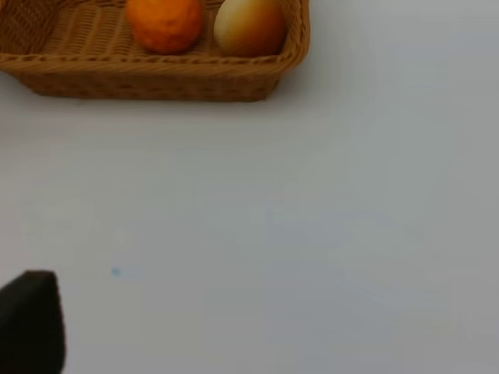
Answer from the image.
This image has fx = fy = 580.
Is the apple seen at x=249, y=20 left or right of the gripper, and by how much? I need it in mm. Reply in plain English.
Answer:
I'd say 17 mm to the left.
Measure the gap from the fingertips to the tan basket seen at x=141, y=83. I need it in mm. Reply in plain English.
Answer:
It's 434 mm.
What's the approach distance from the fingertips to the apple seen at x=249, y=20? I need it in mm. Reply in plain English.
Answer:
The apple seen at x=249, y=20: 429 mm.
